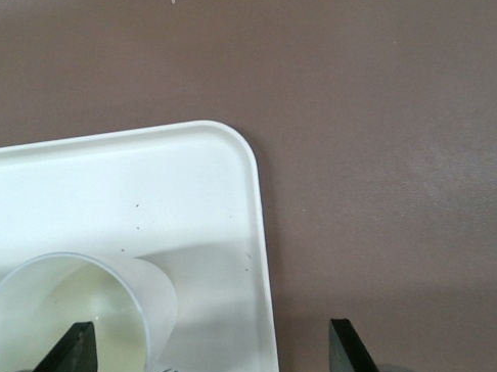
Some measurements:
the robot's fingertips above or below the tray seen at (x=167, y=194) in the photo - below
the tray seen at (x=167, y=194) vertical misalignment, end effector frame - 4.3 cm up
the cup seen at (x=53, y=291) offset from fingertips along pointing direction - 4.9 cm
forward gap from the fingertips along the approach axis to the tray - 8.7 cm
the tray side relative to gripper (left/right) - left
